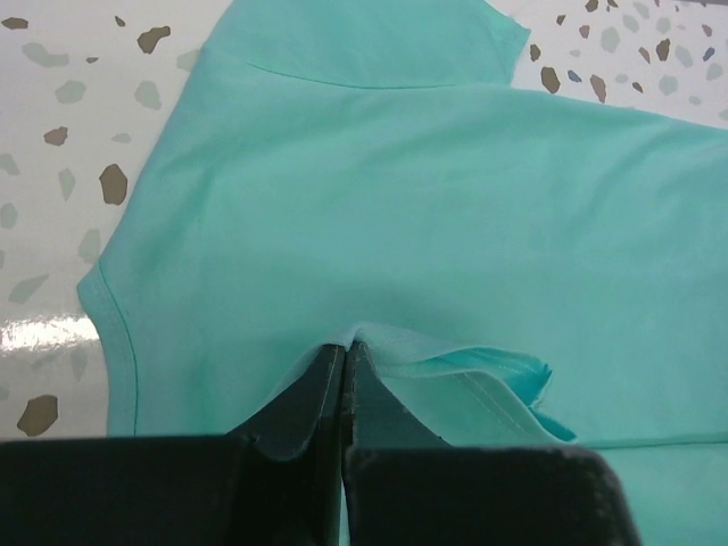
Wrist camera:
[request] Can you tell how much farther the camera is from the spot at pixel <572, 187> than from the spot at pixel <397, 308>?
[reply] 0.042 metres
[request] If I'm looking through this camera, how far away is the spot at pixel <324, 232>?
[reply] 0.244 metres
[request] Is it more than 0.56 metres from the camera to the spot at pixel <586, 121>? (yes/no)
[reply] no
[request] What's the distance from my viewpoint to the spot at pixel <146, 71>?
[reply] 0.227 metres
